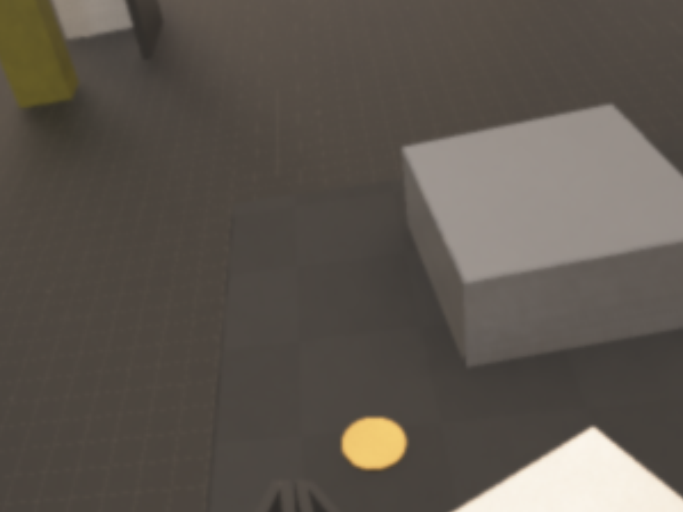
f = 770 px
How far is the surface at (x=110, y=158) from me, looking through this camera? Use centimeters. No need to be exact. Looks like 207 centimeters.
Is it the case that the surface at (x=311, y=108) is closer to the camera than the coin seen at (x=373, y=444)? nope
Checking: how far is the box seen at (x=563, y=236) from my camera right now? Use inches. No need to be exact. The depth is 10 inches.
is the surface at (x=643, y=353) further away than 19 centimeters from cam yep
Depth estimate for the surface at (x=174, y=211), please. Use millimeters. It's 1818 millimeters away.
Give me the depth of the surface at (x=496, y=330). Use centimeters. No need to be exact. Around 25 centimeters.
